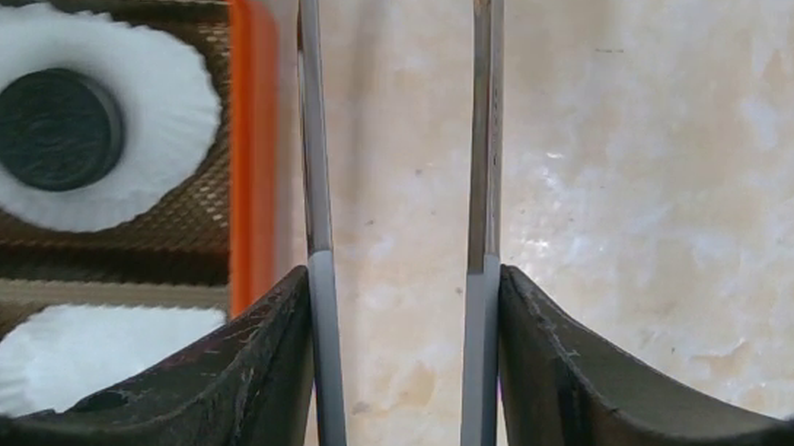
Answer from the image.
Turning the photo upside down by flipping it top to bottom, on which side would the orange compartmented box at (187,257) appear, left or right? left
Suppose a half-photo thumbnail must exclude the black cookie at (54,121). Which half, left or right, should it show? right
